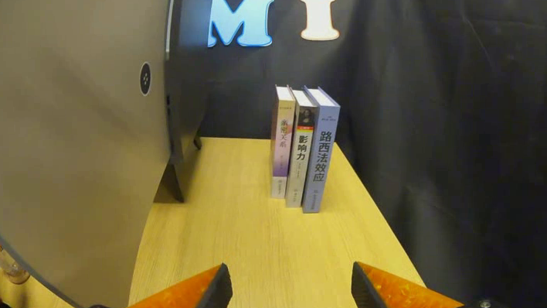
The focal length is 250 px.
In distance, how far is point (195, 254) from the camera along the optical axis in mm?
371

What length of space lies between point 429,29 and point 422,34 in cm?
3.6

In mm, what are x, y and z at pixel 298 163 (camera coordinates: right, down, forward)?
(44, 19, 435)

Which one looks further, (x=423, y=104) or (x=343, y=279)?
(x=423, y=104)

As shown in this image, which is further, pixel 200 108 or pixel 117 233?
pixel 200 108

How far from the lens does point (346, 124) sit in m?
0.97

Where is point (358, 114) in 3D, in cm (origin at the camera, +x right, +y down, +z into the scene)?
(33.1, -17.6, 91.7)

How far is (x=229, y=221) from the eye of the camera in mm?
447

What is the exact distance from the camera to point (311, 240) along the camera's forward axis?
0.42m

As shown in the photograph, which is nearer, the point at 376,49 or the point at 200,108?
the point at 200,108

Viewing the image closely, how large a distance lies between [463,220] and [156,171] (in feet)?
2.69

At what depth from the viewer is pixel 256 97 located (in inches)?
33.94

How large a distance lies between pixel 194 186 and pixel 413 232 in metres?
0.72

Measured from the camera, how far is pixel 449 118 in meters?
0.62

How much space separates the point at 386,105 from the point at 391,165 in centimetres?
24.6

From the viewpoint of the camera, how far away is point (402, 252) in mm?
385

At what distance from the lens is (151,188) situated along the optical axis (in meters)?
0.30

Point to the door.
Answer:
[63, 106]
